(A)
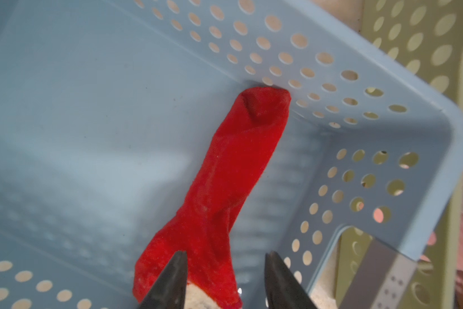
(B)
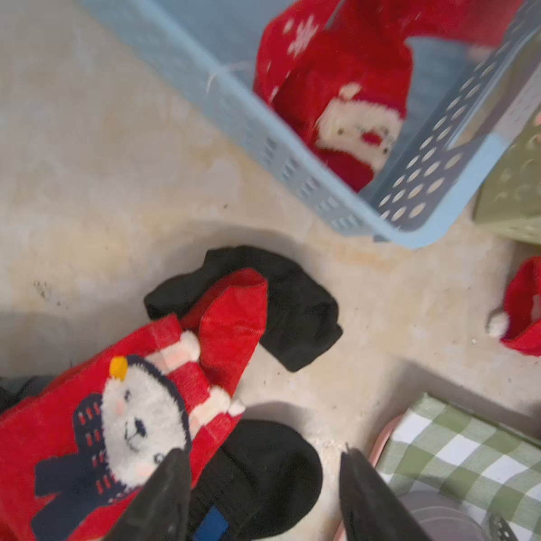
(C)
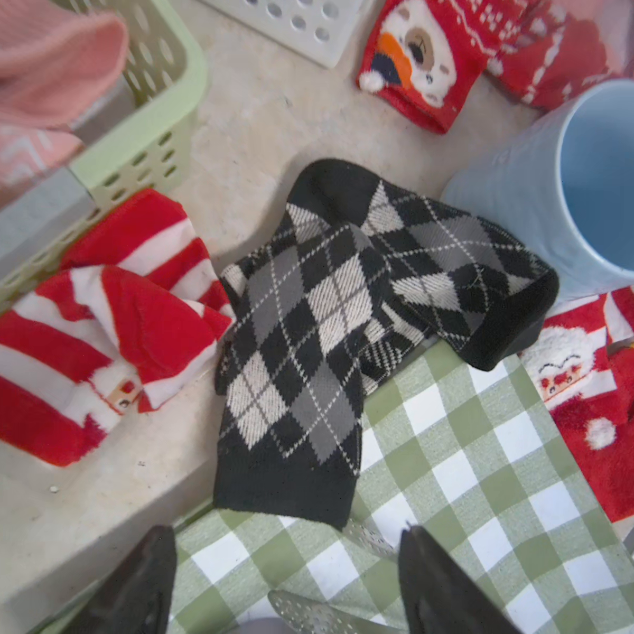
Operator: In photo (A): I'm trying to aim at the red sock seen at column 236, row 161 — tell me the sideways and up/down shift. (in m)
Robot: 0.010 m to the right and 0.028 m up in the gripper's own frame.
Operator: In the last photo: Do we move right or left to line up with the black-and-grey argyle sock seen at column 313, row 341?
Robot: I'm going with right.
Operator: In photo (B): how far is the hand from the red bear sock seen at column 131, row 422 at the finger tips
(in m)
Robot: About 0.087 m straight-line.
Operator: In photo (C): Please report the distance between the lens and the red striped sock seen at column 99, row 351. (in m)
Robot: Roughly 0.176 m from the viewpoint.
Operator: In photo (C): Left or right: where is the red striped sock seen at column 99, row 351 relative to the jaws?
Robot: Should be left.
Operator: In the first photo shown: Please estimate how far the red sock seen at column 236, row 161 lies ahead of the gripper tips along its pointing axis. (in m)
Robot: Around 0.042 m forward.
